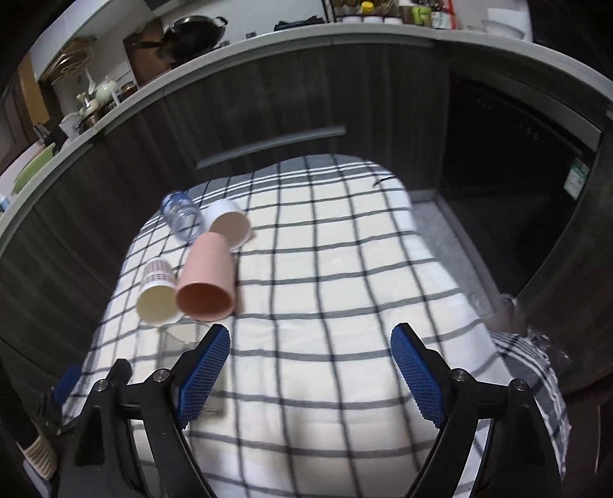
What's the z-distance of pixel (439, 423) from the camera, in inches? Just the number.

2.1

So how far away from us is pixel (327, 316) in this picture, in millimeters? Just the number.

259

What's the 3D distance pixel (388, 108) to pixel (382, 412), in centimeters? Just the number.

86.8

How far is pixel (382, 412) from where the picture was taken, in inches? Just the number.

7.0

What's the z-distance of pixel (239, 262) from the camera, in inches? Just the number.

13.2

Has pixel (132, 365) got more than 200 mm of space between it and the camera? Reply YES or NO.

YES

